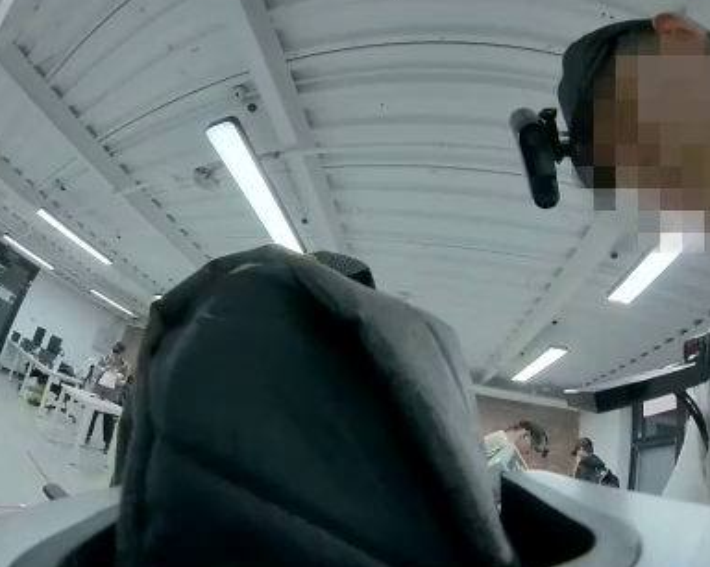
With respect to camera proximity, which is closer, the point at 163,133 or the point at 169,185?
the point at 163,133

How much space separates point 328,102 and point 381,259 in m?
1.489

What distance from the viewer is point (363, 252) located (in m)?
2.724

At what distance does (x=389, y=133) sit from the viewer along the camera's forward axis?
1.673 metres

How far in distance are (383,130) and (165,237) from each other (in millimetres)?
2696

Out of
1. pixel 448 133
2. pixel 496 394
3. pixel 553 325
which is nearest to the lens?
pixel 448 133

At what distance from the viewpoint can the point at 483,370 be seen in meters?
4.094

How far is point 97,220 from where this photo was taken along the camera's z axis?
2.940 meters

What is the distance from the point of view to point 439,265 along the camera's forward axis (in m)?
2.584

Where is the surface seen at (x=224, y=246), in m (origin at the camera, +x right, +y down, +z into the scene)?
(-1.541, -0.487, 3.207)

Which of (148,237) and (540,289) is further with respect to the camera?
(148,237)

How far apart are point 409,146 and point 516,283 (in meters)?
1.588

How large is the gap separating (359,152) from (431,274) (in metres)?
1.378

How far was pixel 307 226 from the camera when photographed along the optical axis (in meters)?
2.461

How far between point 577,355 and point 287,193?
3994 mm

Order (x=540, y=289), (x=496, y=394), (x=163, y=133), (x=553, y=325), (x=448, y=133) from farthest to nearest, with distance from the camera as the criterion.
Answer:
(x=496, y=394) > (x=553, y=325) > (x=540, y=289) > (x=163, y=133) > (x=448, y=133)

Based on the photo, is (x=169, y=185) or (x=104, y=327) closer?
(x=169, y=185)

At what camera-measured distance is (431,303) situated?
316.7 cm

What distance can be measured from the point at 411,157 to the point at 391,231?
28.55 inches

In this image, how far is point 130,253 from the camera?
3605 mm

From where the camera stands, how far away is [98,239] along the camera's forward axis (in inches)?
132.28

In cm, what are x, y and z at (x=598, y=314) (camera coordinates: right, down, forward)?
(252.0, 19.0, 239.9)

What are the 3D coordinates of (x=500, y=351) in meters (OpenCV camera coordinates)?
(2.046, 0.883, 3.586)
